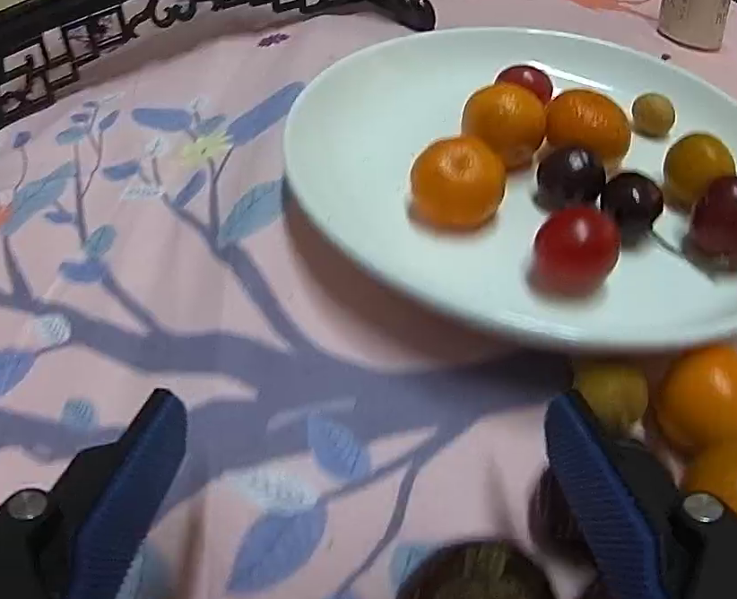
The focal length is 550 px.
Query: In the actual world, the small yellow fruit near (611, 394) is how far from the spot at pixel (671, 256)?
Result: Approximately 8.9 cm
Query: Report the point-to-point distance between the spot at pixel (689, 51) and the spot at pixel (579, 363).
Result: Approximately 37.4 cm
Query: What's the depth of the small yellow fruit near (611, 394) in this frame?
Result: Approximately 15.6 cm
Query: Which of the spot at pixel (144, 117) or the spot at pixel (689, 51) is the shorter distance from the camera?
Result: The spot at pixel (144, 117)
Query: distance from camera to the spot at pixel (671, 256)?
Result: Approximately 20.9 cm
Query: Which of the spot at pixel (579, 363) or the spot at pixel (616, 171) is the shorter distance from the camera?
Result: The spot at pixel (579, 363)
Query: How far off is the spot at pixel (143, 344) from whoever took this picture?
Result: Approximately 20.1 cm
